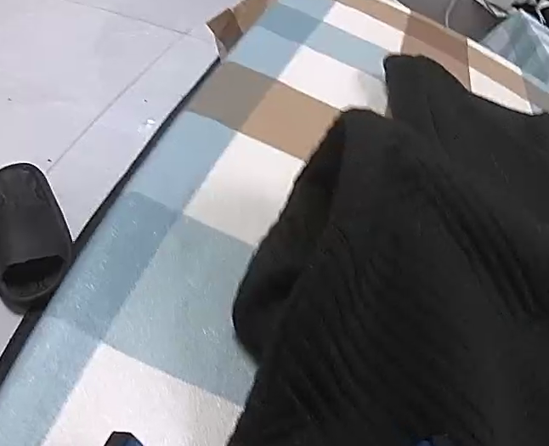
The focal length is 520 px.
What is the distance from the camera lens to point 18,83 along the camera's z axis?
118.1 centimetres

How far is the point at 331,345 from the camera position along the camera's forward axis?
0.154 metres

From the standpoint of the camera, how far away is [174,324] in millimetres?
193

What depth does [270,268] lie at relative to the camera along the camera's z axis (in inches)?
7.83

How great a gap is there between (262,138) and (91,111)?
3.299 feet

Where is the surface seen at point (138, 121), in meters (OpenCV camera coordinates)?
(-0.319, -0.245, 1.201)

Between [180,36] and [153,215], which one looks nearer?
[153,215]

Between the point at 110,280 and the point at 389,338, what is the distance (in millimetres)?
109

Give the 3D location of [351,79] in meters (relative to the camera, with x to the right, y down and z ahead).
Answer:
(0.056, -0.108, 0.379)

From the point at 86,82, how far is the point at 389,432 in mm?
1299

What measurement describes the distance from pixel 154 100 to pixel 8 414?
1.212 m

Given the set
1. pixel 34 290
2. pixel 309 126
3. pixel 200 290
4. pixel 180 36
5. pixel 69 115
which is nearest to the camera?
pixel 200 290

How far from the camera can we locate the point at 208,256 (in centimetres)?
22.2

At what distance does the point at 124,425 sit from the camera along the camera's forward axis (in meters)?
0.159

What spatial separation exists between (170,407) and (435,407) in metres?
0.089

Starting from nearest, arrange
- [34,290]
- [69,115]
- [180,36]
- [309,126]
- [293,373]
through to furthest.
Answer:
[293,373] → [309,126] → [34,290] → [69,115] → [180,36]

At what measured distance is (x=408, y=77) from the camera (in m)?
0.370

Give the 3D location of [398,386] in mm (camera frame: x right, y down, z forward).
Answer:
(37, 48, 147)

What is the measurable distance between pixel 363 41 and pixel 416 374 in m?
0.360

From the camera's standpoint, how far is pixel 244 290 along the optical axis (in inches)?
7.94

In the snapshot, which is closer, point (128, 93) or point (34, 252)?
point (34, 252)

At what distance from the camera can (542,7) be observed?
4.988 ft
